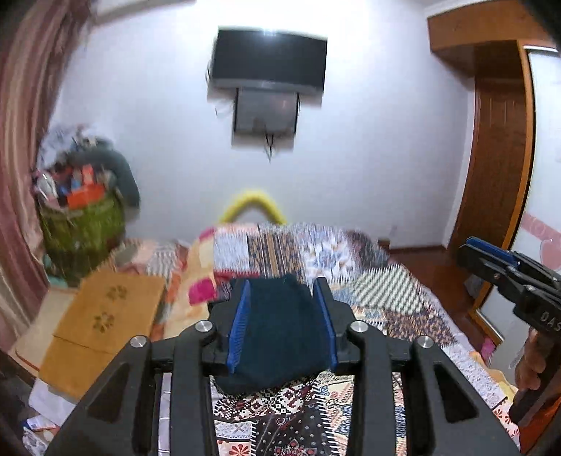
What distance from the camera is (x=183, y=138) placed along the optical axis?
52.14 inches

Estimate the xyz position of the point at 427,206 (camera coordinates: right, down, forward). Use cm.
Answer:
(147.8, -22.0, 189.5)

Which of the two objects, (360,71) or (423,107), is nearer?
(360,71)

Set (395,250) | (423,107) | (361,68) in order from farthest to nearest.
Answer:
(395,250), (423,107), (361,68)

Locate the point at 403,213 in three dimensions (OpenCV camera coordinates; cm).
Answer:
(114.7, -14.0, 186.9)

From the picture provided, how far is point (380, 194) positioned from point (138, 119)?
1969 mm

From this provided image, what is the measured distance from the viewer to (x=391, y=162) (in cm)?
164.1

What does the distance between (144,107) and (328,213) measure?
1.598 metres

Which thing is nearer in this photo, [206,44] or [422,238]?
[206,44]

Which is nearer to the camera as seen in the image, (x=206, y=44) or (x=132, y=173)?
(x=206, y=44)

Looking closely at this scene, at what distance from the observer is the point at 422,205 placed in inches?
73.84

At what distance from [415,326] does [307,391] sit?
398 millimetres

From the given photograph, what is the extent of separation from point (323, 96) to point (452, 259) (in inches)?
84.57

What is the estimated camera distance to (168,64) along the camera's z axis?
1.079 meters

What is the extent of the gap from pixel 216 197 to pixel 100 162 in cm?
87.8

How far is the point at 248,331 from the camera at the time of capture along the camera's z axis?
0.431 metres

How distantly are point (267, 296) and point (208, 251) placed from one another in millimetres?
350

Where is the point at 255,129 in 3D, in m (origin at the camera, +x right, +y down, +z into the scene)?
(-0.159, -0.627, 1.324)

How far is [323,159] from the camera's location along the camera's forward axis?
154.8cm

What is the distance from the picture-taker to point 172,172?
140.1 cm

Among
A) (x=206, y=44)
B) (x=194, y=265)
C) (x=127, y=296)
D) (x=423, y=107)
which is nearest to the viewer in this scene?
(x=127, y=296)

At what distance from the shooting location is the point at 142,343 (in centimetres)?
6.5

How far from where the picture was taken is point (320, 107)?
1384mm
